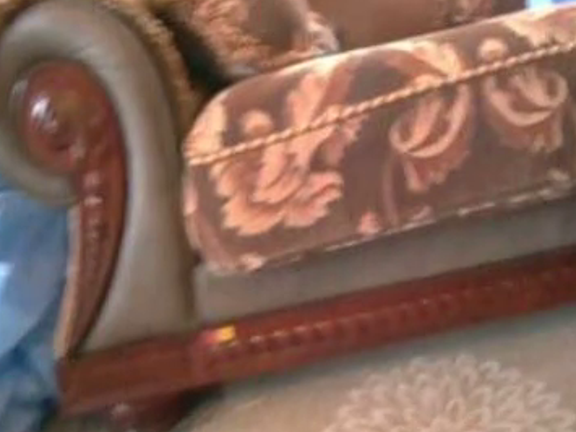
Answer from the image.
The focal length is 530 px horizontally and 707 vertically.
In camera coordinates, the surface at (x=492, y=403) has a depth of 90.9 centimeters.
From where the picture was taken, the surface at (x=450, y=159) is about 83.9 centimeters away.
The depth at the surface at (x=236, y=423) is 101.2 centimeters.
